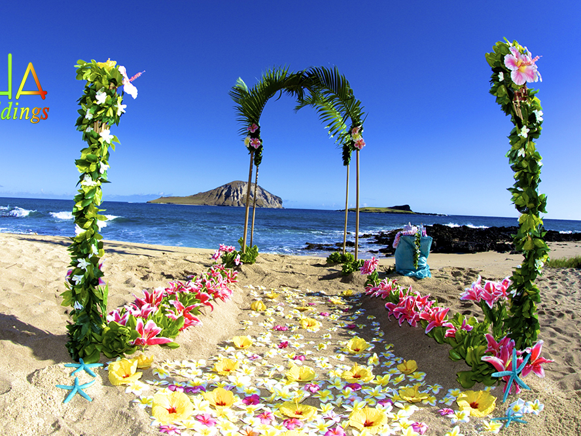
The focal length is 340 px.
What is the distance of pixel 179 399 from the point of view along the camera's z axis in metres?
2.23

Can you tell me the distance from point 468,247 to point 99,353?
15.2 m

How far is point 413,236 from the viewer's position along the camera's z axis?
6.95 meters

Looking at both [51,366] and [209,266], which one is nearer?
[51,366]

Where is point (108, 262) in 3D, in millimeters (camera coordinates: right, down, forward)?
(-3743, 920, 6556)

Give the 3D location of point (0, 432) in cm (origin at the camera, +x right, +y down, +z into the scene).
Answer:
(-170, 125, 180)

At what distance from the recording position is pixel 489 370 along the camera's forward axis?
2.84m

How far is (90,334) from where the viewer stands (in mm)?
2663

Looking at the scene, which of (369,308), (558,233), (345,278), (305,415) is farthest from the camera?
(558,233)

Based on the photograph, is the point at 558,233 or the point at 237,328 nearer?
the point at 237,328

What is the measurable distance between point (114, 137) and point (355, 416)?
2807 mm

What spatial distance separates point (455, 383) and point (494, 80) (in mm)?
2570

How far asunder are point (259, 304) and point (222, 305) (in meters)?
0.66

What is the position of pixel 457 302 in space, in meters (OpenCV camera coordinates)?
(2.43, 1.26, 5.31)

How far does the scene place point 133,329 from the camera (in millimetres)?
2833

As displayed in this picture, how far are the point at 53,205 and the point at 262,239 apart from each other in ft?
207

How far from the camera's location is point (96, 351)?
2.64 meters

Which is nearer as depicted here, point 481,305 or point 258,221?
point 481,305

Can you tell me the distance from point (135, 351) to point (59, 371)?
0.60m

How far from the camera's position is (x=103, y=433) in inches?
75.9

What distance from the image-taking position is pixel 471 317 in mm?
4325

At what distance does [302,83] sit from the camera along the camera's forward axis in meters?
7.86

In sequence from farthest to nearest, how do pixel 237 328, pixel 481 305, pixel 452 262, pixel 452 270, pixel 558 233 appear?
pixel 558 233 > pixel 452 262 > pixel 452 270 > pixel 237 328 > pixel 481 305
